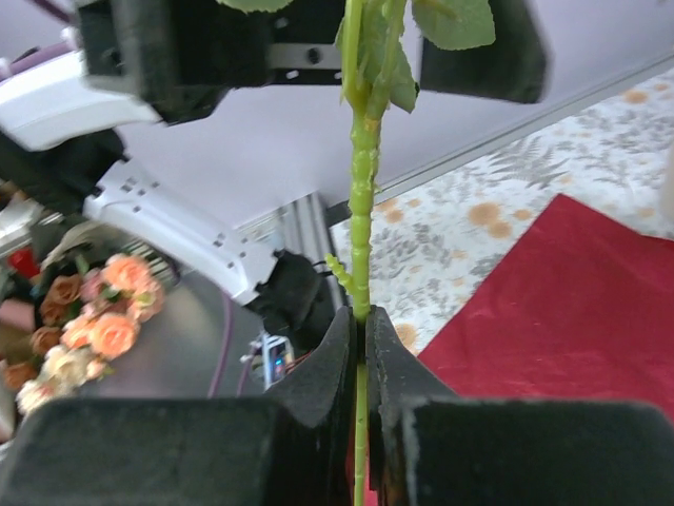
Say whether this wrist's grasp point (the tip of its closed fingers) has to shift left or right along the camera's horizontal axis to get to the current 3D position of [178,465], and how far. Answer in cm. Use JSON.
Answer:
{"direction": "left", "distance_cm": 1.9}

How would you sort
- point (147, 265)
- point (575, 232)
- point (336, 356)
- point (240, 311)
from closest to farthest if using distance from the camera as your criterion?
point (336, 356) < point (575, 232) < point (240, 311) < point (147, 265)

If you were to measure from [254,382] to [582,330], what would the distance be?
42.4 centimetres

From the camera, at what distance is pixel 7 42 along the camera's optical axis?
62.2cm

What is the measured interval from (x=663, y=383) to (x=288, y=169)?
2.060 feet

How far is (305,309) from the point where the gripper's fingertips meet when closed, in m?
0.40

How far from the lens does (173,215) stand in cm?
48.8

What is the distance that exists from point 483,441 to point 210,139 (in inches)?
30.57

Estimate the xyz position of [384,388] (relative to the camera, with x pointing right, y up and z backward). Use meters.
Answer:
(0.008, -0.024, -0.079)

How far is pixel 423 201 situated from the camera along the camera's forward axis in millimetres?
716

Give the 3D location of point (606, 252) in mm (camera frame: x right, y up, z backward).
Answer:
(313, 1, -509)

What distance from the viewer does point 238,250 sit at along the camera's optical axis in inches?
20.14

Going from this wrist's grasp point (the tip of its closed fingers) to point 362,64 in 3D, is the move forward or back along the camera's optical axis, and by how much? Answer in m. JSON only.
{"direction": "back", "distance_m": 0.049}

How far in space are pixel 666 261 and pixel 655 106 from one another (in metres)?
0.29

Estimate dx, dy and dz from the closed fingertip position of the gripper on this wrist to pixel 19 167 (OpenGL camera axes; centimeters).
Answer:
(-28.8, 9.6, -26.8)

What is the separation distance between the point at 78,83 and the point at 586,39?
2.441 feet

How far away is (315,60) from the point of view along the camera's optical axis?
181mm

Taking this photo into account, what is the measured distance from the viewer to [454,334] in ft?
1.77

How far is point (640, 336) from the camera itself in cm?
44.6

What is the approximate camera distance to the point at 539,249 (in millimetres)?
543

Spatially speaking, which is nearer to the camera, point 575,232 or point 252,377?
point 575,232

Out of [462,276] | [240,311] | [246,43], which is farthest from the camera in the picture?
[240,311]

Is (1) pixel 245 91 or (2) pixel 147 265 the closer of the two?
(1) pixel 245 91

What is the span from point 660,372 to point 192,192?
72.7cm

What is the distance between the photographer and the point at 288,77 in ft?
0.60

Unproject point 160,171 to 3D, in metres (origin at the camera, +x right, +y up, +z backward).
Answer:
(-0.293, 0.136, -0.777)

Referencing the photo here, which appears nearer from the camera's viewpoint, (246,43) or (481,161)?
(246,43)
